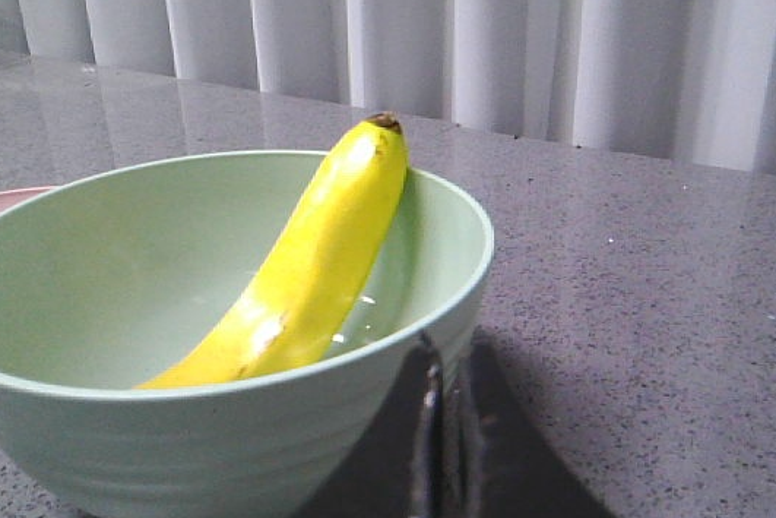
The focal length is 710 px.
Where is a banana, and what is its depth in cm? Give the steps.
Pixel: (281, 325)
Opposite edges: (268, 253), (345, 316)
Apparent size = √((345 − 268)² + (316 − 253)²) = 99 px
Real size ≈ 4.2 cm
Depth = focal length × real size ÷ apparent size = 710 × 4.2 ÷ 99 = 30.1 cm
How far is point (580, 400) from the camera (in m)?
0.330
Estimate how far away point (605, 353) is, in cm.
36.6
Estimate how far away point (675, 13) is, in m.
0.634
